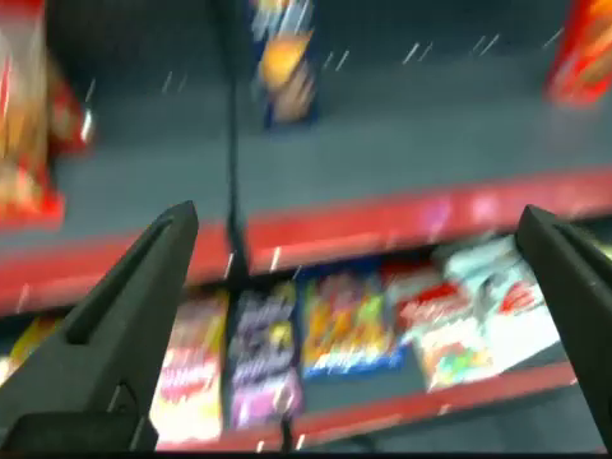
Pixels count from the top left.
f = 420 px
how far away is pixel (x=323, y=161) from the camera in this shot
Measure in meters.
about 0.420 m

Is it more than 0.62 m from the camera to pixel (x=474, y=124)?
no

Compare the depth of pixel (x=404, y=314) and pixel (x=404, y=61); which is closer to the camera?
pixel (x=404, y=61)

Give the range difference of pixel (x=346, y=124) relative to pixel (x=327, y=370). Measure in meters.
about -0.195 m

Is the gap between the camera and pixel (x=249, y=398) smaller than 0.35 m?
no

